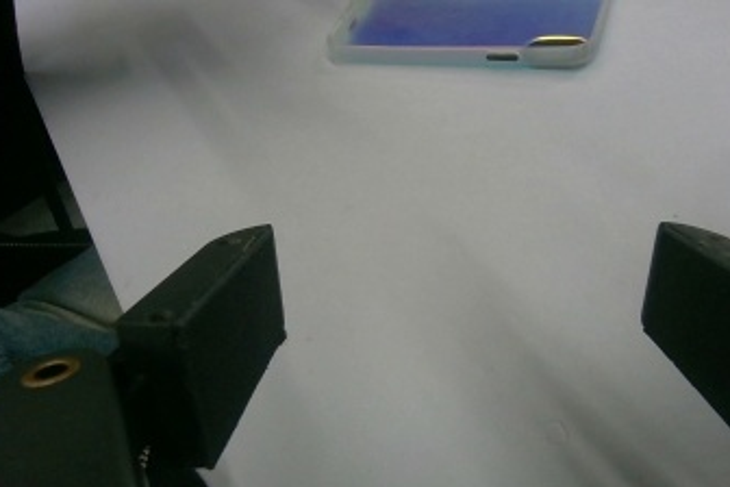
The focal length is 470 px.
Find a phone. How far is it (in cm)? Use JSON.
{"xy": [526, 33], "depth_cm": 24.2}
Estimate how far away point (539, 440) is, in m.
0.14
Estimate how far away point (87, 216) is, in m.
0.24
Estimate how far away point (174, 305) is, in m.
0.07
